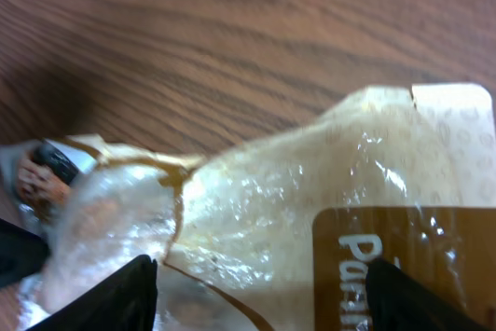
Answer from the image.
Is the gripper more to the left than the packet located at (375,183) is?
Yes
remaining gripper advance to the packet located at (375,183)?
Roughly 2.6cm
